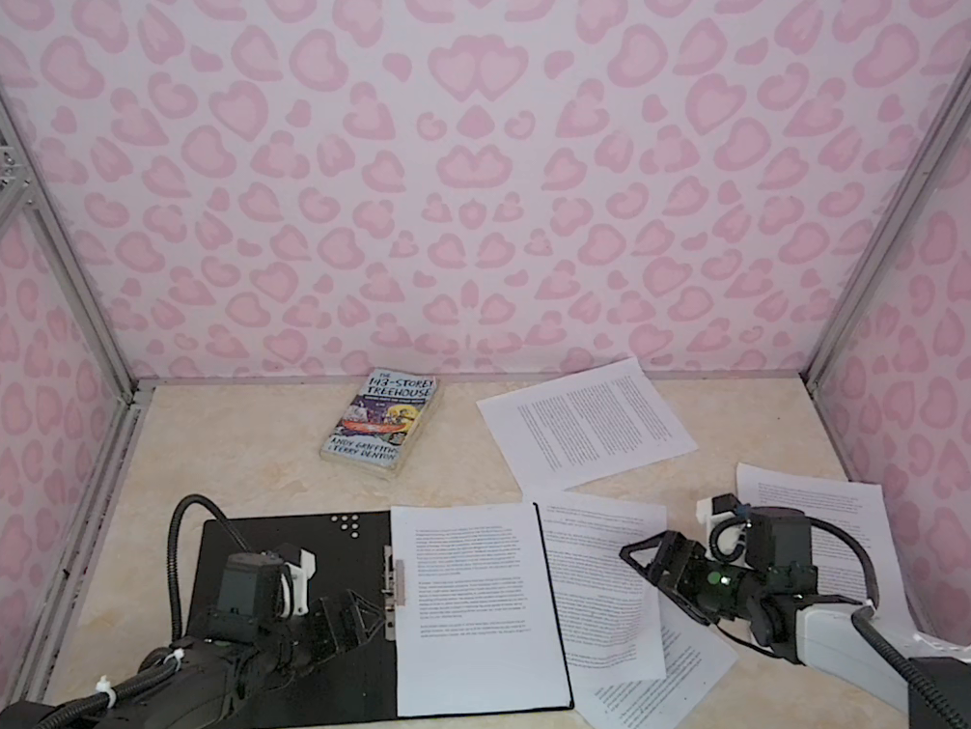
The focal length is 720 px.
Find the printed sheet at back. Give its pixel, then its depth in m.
(601, 420), 1.181 m
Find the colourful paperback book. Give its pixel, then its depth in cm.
(375, 427), 113.3 cm
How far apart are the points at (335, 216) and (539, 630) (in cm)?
64.2
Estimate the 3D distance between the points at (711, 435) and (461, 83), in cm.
65.3
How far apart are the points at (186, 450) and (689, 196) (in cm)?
84.9
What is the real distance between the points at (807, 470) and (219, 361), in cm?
97.1
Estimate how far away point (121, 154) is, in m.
0.964
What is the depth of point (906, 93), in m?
0.908
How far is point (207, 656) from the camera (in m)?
0.644
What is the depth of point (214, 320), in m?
1.176
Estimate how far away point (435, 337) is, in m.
1.207
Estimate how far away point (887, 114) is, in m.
0.928
